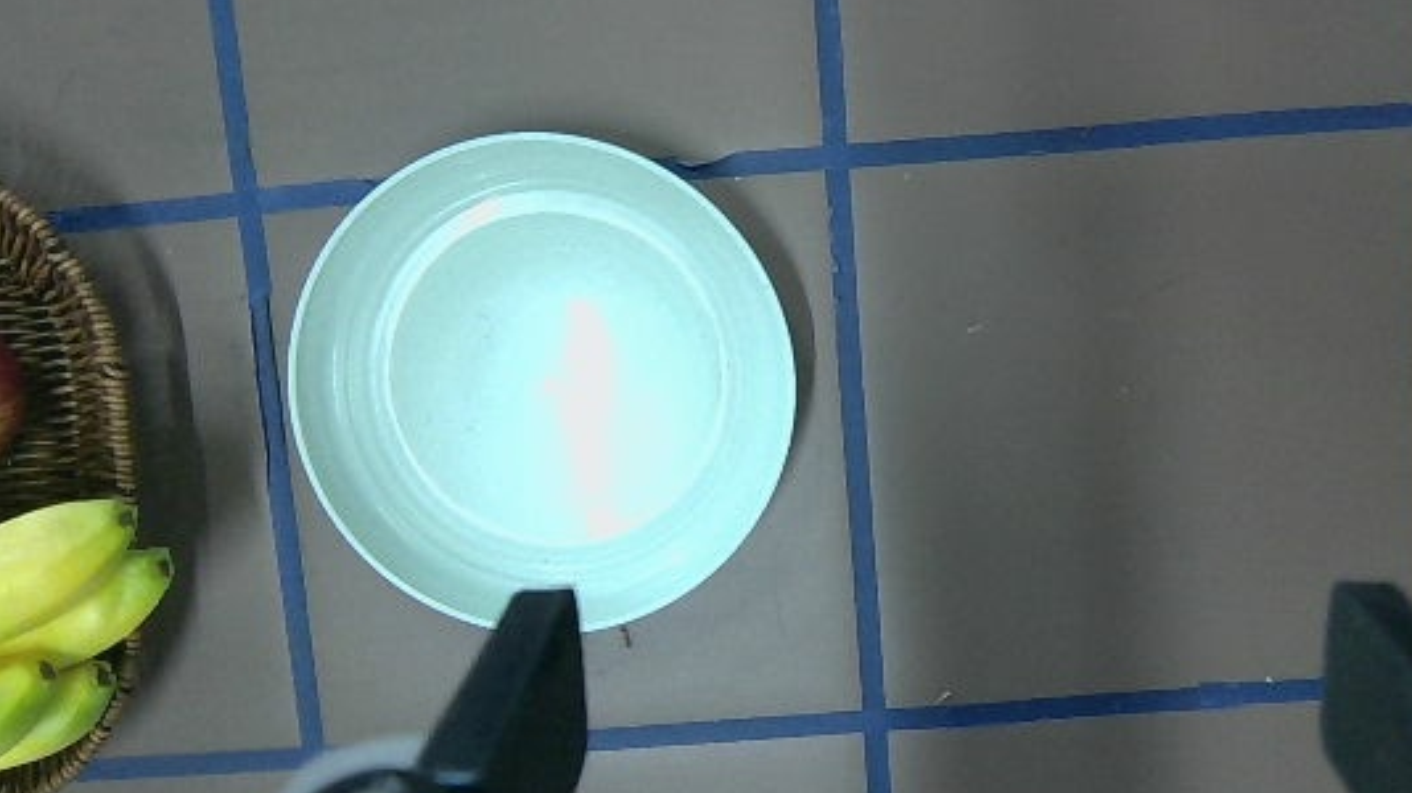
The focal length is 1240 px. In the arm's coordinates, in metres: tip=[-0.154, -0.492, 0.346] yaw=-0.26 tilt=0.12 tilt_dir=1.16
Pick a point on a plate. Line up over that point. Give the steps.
Plate: pixel (543, 358)
Where the gripper would land: (897, 333)
Error right in the image ~ -0.142 m
Error up in the image ~ -0.006 m
Image right, in the arm's axes = (cos(yaw), sin(yaw)) = (cos(-0.26), sin(-0.26)) = (0.966, -0.257)
Image up, in the arm's axes = (-sin(yaw), cos(yaw)) = (0.257, 0.966)
Move = error right * image right + error up * image up = -0.142 * (0.966, -0.257) + (-0.006) * (0.257, 0.966) = (-0.139, 0.031) m
New position = tip + move = (-0.154, -0.492) + (-0.139, 0.031) = (-0.293, -0.461) m
Length of the move = sqrt((-0.139)**2 + 0.031**2) = 0.142 m
Lined up before moving (within 0.02 m)? 0.142 >= 0.02, so no
